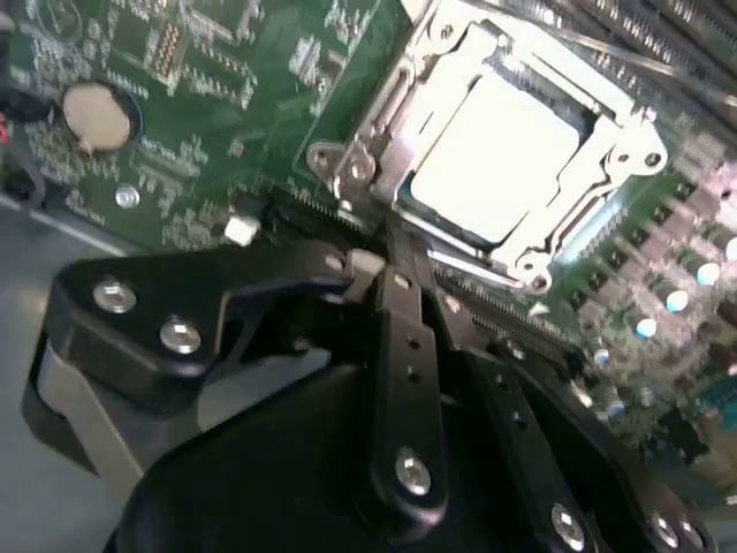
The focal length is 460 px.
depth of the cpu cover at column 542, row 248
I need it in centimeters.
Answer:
About 16cm.
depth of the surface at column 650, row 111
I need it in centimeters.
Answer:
About 14cm.
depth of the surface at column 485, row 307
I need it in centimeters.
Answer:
About 18cm.
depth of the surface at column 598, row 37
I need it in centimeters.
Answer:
About 13cm.
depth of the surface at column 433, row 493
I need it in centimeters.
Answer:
About 6cm.
